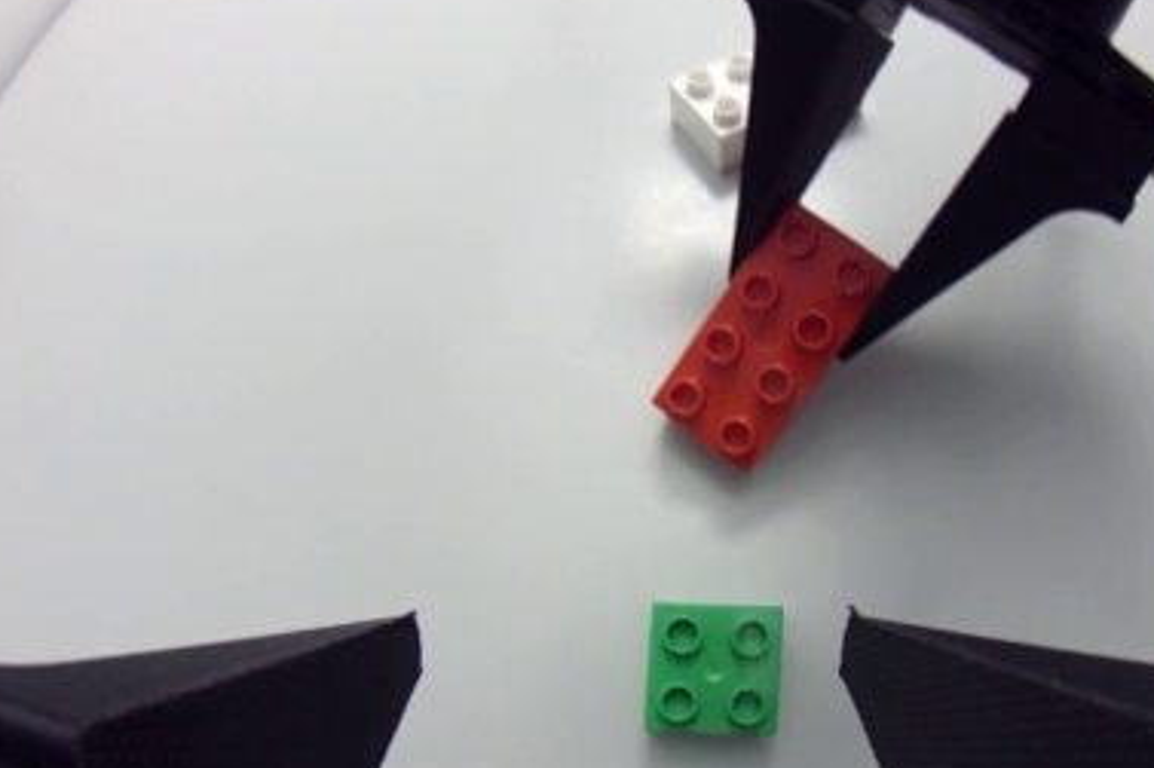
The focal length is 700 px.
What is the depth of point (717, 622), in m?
0.158
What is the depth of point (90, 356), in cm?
22.6
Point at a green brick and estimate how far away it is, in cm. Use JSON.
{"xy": [714, 668], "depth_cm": 15.5}
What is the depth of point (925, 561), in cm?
17.6
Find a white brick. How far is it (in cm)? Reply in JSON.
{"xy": [711, 102], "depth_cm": 20.5}
